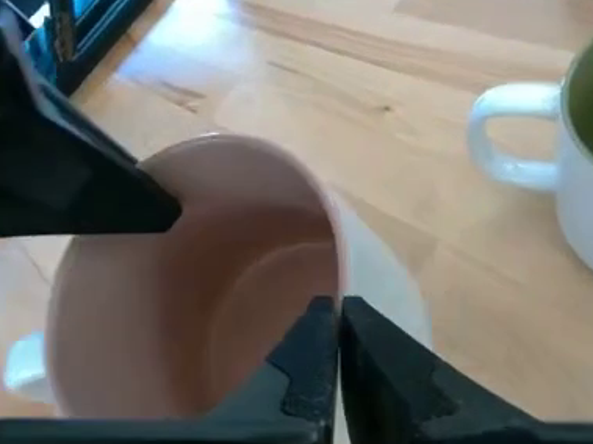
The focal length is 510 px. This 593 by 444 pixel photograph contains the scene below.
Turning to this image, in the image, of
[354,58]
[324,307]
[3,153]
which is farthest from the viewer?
[354,58]

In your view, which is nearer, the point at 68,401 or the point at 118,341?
the point at 68,401

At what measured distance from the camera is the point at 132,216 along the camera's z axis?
15.6 centimetres

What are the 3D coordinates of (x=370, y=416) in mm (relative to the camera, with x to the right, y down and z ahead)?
(11, 30, 77)

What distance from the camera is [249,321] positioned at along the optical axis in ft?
0.646

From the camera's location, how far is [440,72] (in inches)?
13.87

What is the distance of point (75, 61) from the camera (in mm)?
544

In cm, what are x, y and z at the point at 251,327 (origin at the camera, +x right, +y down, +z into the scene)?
(-1.8, 4.1, 19.6)

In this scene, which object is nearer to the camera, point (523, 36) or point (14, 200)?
point (14, 200)

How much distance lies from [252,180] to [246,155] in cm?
1.4

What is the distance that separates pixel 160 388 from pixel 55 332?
4.5 centimetres

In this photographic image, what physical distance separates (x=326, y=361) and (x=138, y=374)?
119 mm

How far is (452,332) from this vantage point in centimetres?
26.8

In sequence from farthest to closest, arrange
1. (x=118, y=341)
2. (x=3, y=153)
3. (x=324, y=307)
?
(x=118, y=341) > (x=3, y=153) > (x=324, y=307)

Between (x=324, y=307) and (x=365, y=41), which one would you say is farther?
(x=365, y=41)

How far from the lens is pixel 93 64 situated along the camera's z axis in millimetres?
560

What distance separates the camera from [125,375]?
0.168 m

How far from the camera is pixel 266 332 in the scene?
19.3cm

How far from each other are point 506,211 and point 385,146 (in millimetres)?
93

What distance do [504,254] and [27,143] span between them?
0.775ft

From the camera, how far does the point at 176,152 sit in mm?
157

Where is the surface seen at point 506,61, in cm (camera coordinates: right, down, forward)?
(13.6, -10.4, 33.2)

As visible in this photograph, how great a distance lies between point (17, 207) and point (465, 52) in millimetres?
310
